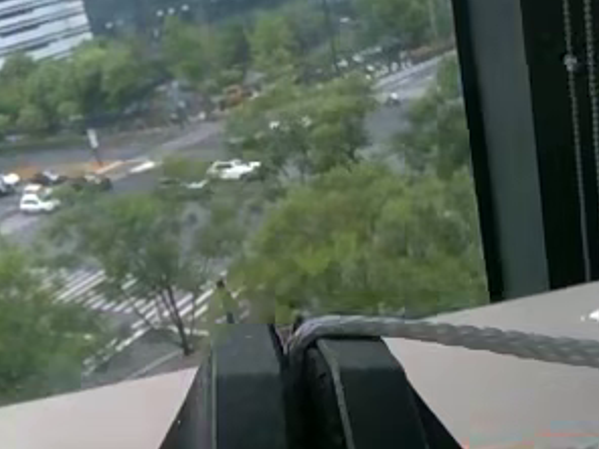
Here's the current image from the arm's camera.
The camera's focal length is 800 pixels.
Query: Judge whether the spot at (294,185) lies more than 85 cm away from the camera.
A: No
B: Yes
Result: B
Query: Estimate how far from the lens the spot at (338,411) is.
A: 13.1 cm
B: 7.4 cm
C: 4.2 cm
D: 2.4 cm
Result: B
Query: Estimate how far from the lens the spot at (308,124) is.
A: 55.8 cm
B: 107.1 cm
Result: B
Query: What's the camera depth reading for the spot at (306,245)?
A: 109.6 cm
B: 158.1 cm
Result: A
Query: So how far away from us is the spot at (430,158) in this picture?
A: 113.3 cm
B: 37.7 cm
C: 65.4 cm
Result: A
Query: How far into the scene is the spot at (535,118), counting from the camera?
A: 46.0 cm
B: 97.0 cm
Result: B
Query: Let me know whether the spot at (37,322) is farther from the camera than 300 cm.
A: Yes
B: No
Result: B
